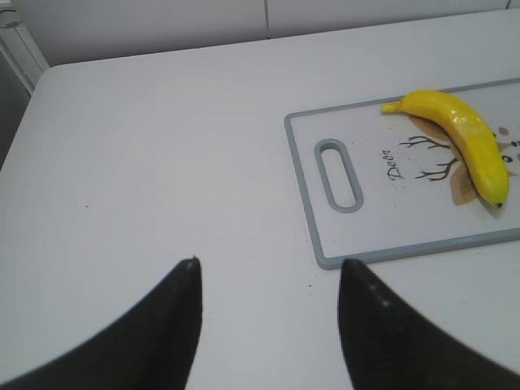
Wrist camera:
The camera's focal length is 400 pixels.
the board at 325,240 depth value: 41.9 cm
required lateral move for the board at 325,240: right
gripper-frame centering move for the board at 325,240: 6.3 cm to the right and 13.1 cm down
